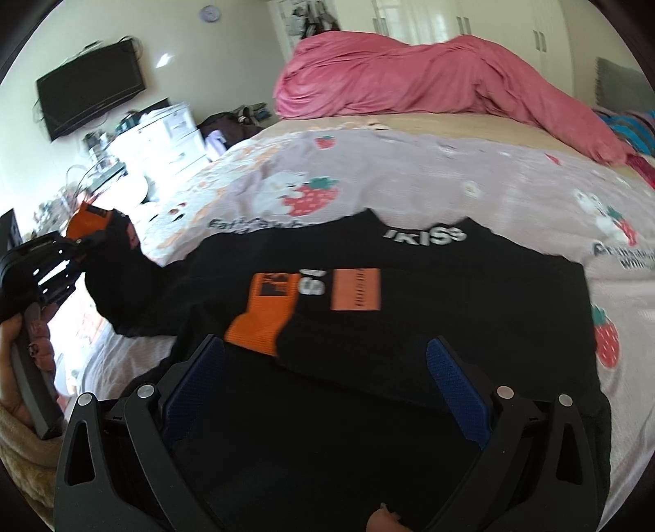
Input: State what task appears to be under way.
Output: folding a black long-sleeved top
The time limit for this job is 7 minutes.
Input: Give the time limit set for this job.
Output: 7 minutes
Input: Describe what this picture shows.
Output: Hand-held grippers are positioned over a black top with orange cuffs, laid out on a bed with a strawberry-print cover and a rumpled pink duvet.
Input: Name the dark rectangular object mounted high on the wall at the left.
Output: a TV
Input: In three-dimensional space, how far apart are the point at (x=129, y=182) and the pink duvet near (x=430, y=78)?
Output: I'd say 1556 millimetres.
